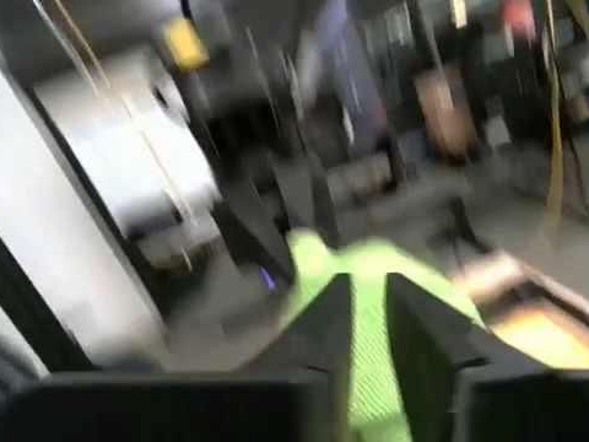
Of the point at (547, 119) and the point at (82, 262), the one in front from the camera's view is the point at (547, 119).
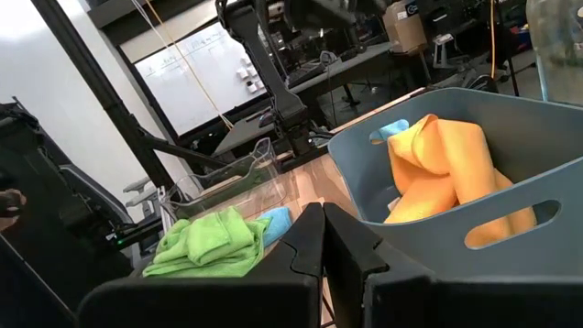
Of the point at (335, 88) and the point at (405, 142), the one in front from the camera's view is the point at (405, 142).
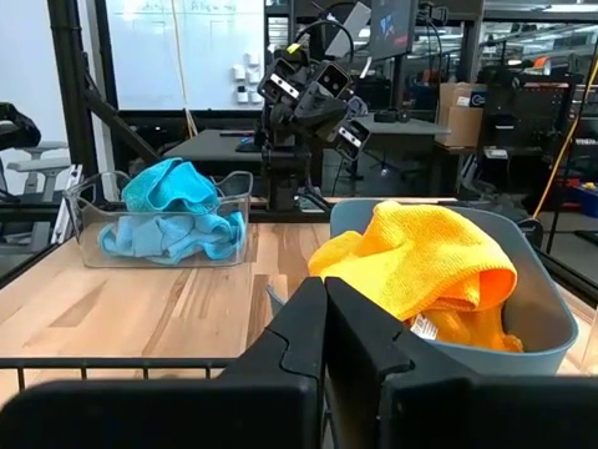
Of the point at (445, 277) and the point at (396, 19), the one in front from the camera's view is the point at (445, 277).
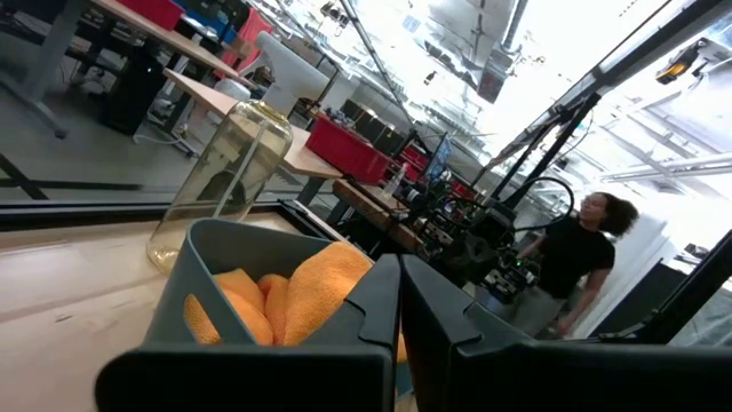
Of the point at (297, 275) and the point at (422, 378), the one in front from the camera's view is the point at (422, 378).
